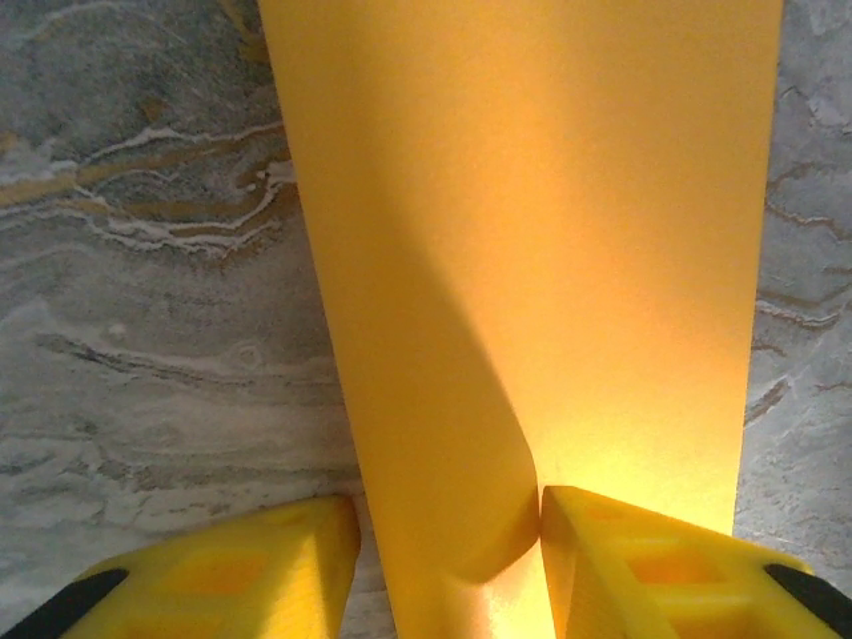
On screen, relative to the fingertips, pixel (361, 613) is lower.
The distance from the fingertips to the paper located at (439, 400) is 2.5 centimeters.
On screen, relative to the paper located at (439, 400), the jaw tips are lower.
